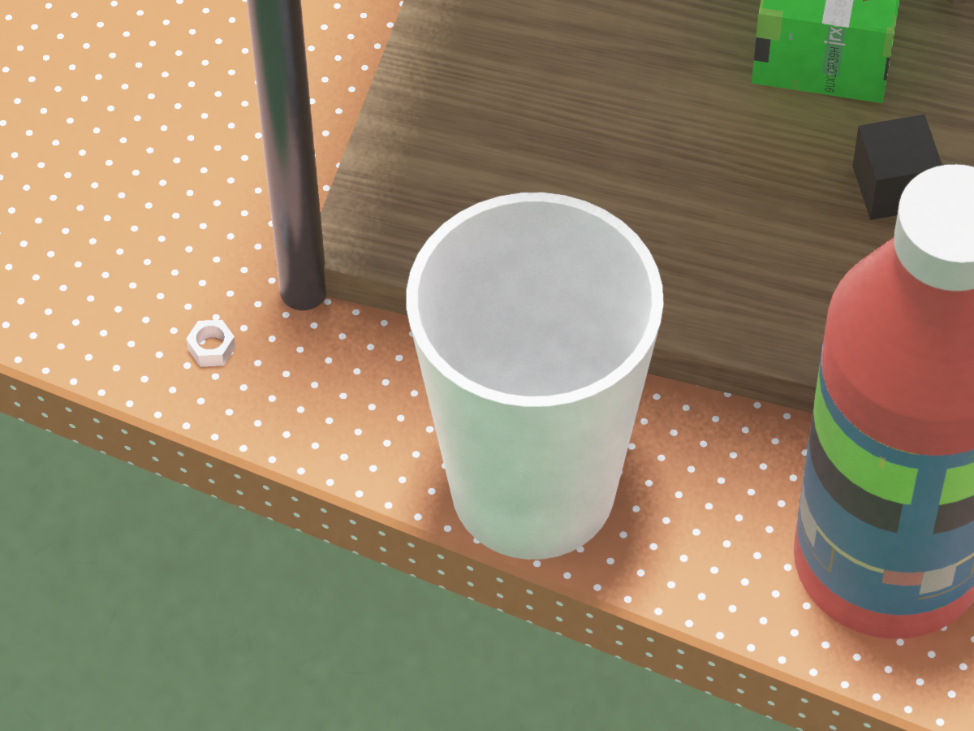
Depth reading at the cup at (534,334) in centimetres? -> 94.2 centimetres
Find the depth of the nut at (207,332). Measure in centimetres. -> 99.4 centimetres
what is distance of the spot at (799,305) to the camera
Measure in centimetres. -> 98.3 centimetres
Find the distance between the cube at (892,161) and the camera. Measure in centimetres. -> 98.6 centimetres
